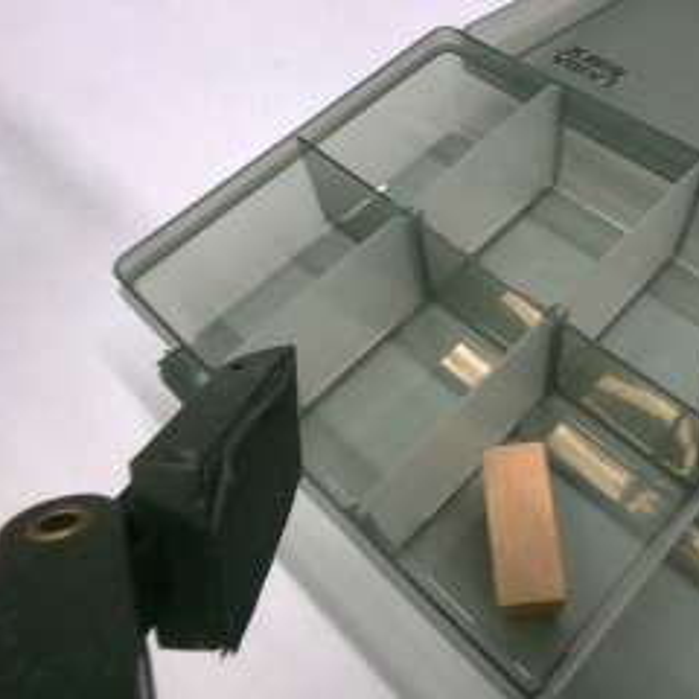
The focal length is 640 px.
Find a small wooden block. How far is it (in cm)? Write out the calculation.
Location: (522, 525)
Opposite edges: (513, 443), (533, 614)
Apparent size = sqrt((533 - 513)^2 + (614 - 443)^2) = 172 px
Physical size ≈ 3.7 cm
Distance from the camera = focal length * physical size / apparent size = 640 * 3.7 / 172 = 13.8 cm
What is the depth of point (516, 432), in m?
0.175
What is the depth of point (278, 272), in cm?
21.1
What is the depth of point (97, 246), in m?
0.225
